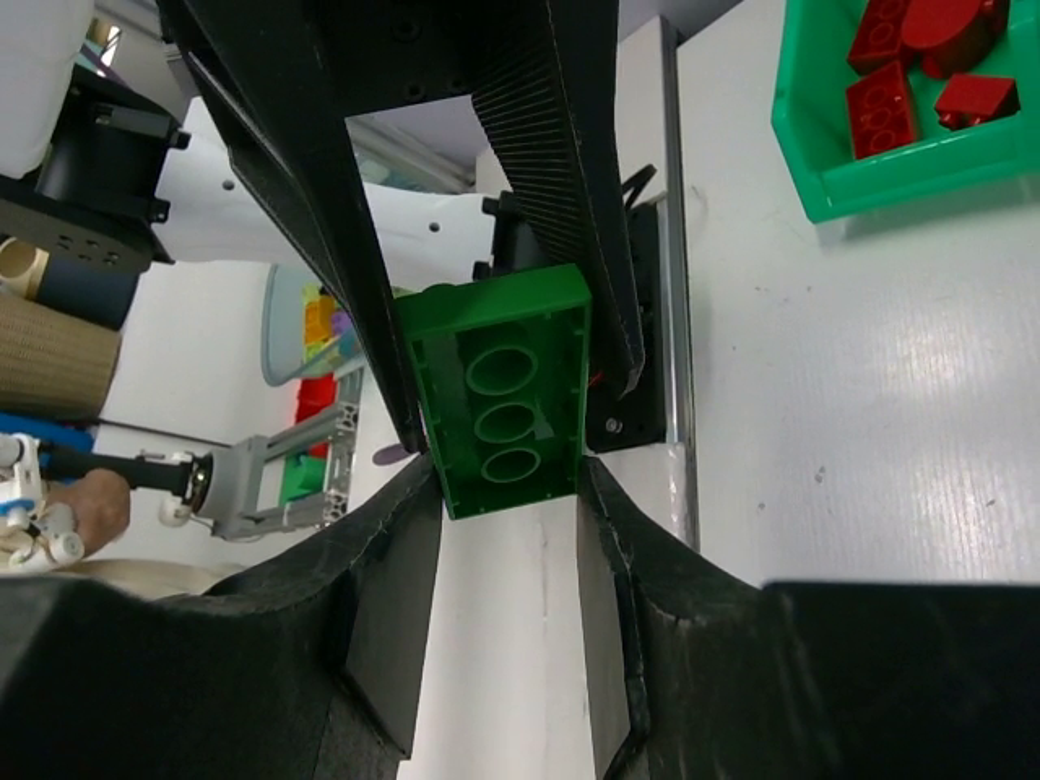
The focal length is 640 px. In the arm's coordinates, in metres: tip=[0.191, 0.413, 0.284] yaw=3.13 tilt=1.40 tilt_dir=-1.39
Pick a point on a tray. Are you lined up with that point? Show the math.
Tray: pixel (806, 186)
Where the gripper would land if lowered straight down: (510, 465)
Gap right in the picture ~ 0.008 m
Gap up in the picture ~ 0.215 m
Picture right, in the arm's axes = (cos(yaw), sin(yaw)) = (cos(3.13), sin(3.13)) = (-1.000, 0.012)
Picture up, in the arm's axes = (-sin(yaw), cos(yaw)) = (-0.012, -1.000)
Move = gap right * picture right + gap up * picture up = 0.008 * (-1.000, 0.012) + 0.215 * (-0.012, -1.000) = (-0.011, -0.215) m
Goal = tip + move = (0.191, 0.413) + (-0.011, -0.215) = (0.180, 0.198) m
Length of the move = sqrt((-0.011)**2 + (-0.215)**2) = 0.215 m
Lined up (within 0.02 m)? 0.215 >= 0.02, so no
